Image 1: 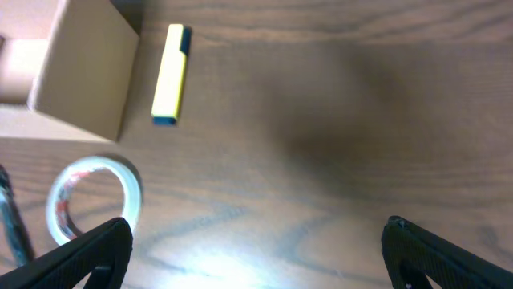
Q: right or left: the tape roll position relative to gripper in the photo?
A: Left.
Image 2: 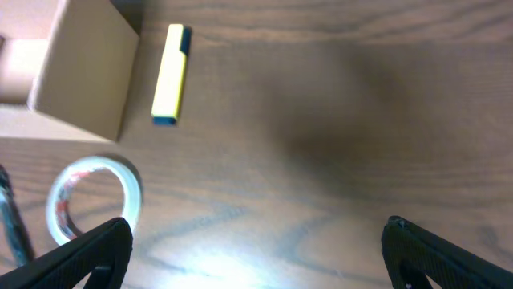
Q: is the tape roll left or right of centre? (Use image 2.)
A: Left.
